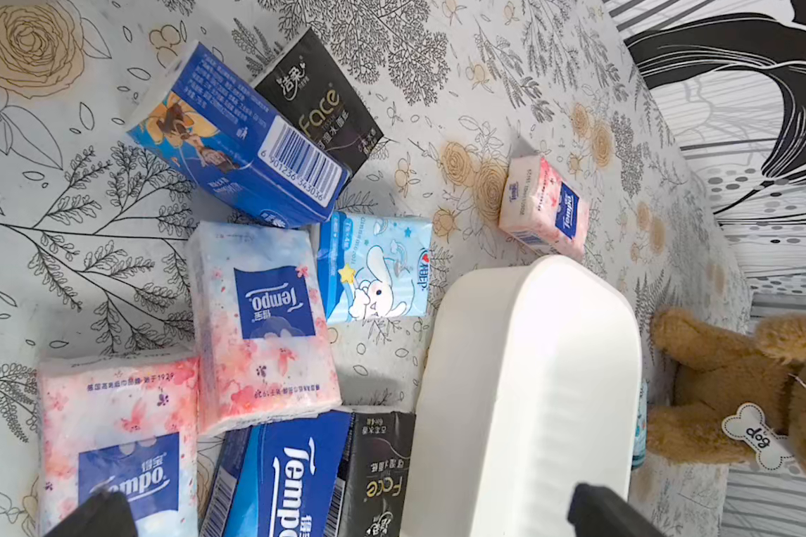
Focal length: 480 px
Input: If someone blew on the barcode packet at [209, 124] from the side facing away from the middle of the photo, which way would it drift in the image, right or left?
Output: Right.
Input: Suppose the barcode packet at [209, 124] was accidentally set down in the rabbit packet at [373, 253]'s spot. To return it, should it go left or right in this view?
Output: Left.
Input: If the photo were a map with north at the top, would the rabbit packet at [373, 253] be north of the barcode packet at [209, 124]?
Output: No.
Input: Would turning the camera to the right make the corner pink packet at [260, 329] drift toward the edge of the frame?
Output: Yes.
